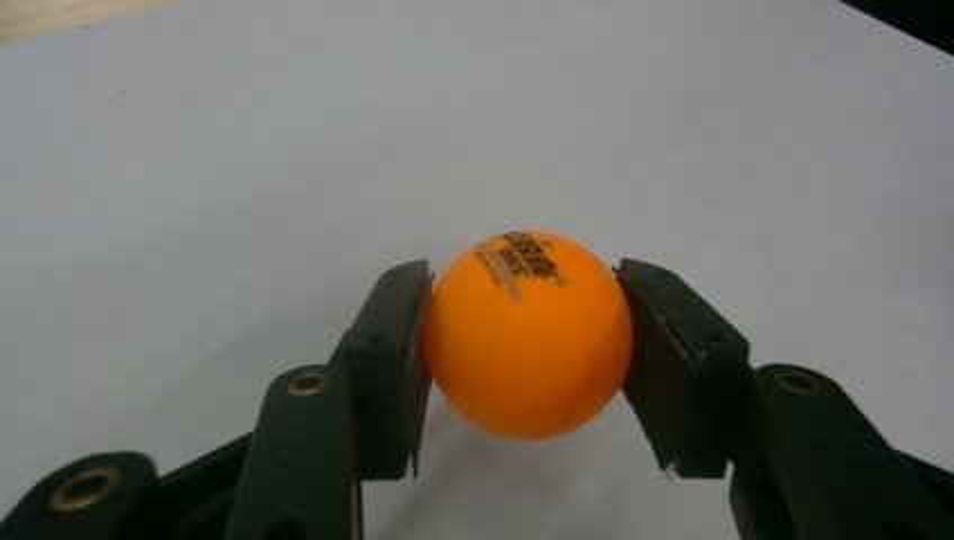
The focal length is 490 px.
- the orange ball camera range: 7 centimetres
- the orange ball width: 3 centimetres
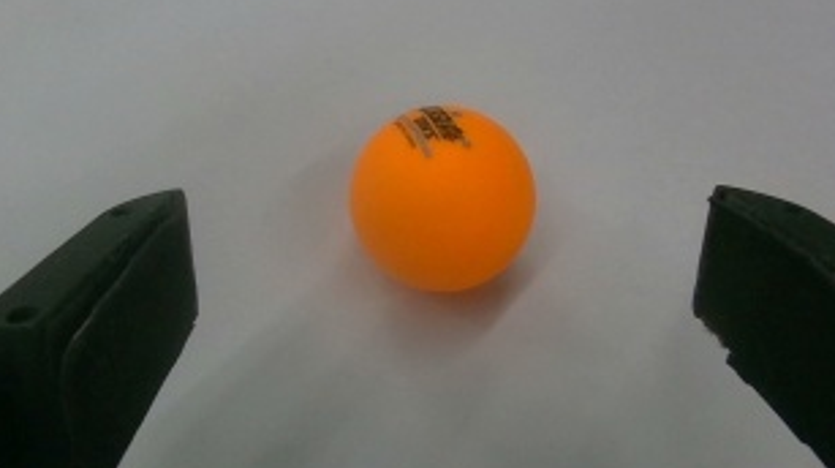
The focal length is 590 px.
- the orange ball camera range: 11 centimetres
